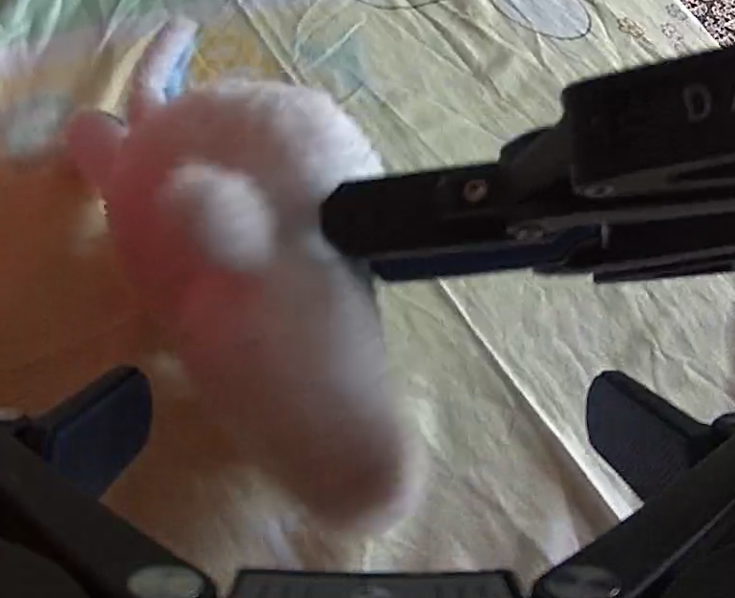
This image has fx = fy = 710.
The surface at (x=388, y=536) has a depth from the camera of 194 mm.
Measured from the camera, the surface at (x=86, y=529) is 73 mm away.
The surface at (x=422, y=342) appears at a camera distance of 230 mm.
